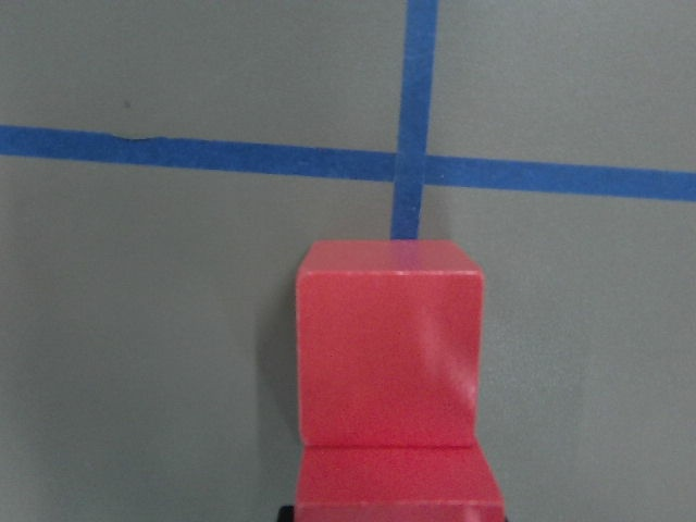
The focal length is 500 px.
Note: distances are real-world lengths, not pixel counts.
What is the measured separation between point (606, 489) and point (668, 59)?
161 millimetres

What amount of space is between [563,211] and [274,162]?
0.102 metres

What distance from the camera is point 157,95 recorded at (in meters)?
0.168

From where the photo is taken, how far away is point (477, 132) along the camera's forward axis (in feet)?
0.557

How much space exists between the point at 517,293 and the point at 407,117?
74 mm

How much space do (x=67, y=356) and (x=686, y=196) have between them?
0.758ft

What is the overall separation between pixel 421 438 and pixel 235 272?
0.285 feet

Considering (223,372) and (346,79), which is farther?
(223,372)

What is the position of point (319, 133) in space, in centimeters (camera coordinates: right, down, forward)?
(-1.0, -4.3, 17.0)

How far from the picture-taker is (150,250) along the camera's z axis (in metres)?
0.179

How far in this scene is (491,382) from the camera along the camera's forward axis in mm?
189

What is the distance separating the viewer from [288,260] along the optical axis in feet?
0.589

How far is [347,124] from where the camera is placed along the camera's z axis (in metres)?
0.170

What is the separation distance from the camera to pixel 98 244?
17.9 centimetres

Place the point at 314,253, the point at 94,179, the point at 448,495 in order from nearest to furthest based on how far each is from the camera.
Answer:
the point at 448,495
the point at 314,253
the point at 94,179

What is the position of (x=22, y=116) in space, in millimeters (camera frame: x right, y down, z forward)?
(-111, -49, 170)

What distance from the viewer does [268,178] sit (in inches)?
6.83

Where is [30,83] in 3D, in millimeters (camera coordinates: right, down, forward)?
(-107, -59, 168)

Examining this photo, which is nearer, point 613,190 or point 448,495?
point 448,495

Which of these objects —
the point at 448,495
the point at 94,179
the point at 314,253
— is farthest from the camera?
the point at 94,179

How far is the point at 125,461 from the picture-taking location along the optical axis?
197mm

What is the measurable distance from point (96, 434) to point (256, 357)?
71mm
